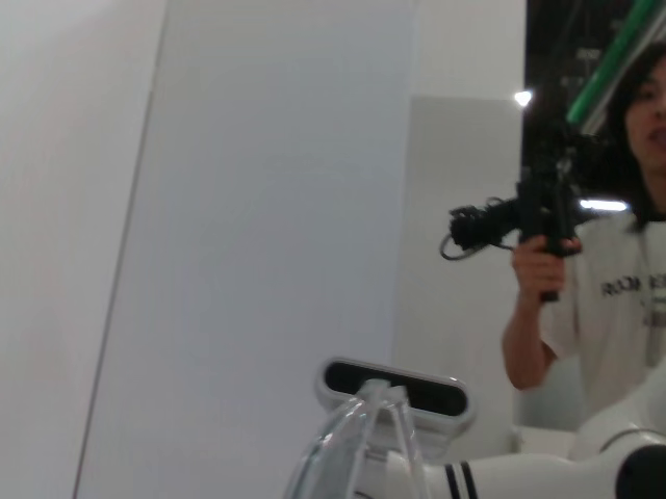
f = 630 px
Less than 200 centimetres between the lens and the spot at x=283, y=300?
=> yes
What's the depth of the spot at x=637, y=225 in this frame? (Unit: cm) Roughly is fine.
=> Depth: 112 centimetres.
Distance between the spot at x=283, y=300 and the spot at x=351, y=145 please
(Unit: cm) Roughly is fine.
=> roughly 26 centimetres
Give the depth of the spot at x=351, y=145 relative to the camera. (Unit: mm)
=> 965 millimetres from the camera.
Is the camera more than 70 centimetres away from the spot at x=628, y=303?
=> yes
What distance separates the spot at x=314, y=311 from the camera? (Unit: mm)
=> Close to 879 millimetres.
